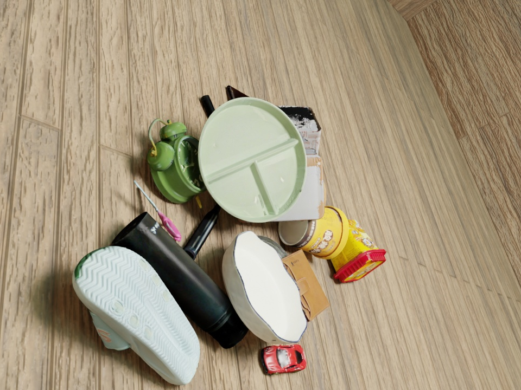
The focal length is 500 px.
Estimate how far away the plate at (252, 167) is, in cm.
90.5
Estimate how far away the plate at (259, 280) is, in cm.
83.9
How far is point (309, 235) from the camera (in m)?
1.018
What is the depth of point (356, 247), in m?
1.122
